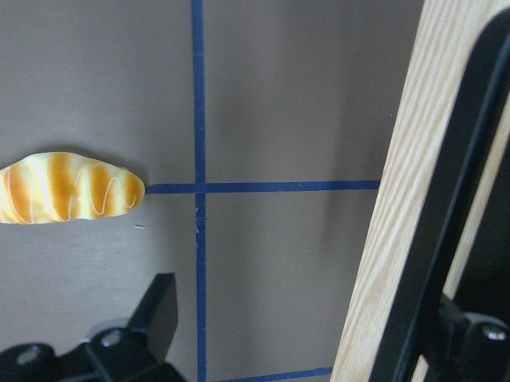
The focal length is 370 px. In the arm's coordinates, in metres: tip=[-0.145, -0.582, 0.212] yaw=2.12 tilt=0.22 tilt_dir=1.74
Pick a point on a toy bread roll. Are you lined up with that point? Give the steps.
Toy bread roll: at (50, 187)
Where the gripper would land: (236, 174)
Offset right in the picture ≈ -0.146 m
Offset up in the picture ≈ 0.006 m (as if seen from straight overhead; perspective puts the point's pixel below the landing spot)
Picture right, in the arm's axes = (cos(yaw), sin(yaw)) = (cos(2.12), sin(2.12)) = (-0.522, 0.853)
Picture up, in the arm's axes = (-sin(yaw), cos(yaw)) = (-0.853, -0.522)
Move = offset right · picture right + offset up · picture up = -0.146 · (-0.522, 0.853) + 0.006 · (-0.853, -0.522) = (0.071, -0.128) m
New position = tip + move = (-0.145, -0.582) + (0.071, -0.128) = (-0.074, -0.710) m
Length of the move = √(0.071² + (-0.128)²) = 0.146 m
Lined up (within 0.02 m)? 0.146 ≥ 0.02, so no
